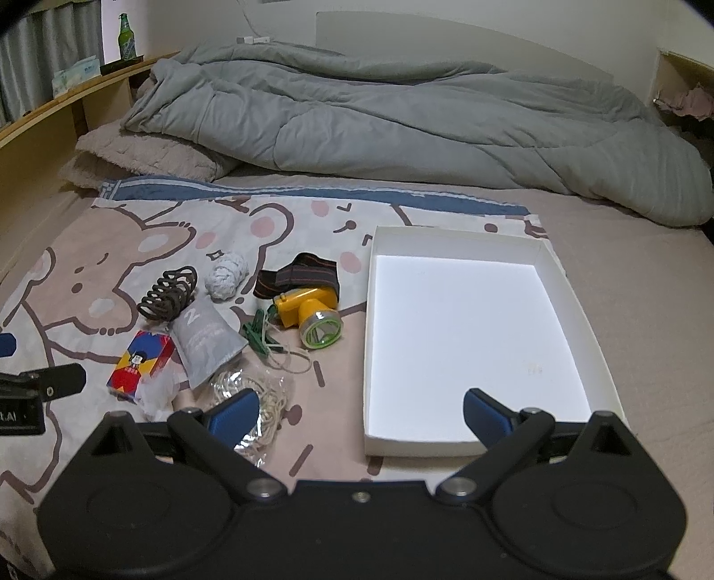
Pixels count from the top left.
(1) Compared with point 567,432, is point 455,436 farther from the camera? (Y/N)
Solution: Y.
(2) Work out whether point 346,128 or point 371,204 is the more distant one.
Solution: Point 346,128.
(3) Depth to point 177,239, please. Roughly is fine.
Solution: 519 mm.
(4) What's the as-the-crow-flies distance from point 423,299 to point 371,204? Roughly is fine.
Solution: 217 mm.
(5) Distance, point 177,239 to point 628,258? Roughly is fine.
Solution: 919 mm.
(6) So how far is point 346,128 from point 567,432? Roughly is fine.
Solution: 749 mm.
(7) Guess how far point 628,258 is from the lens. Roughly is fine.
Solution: 564 mm.
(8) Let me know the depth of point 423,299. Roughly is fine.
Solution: 445 mm.
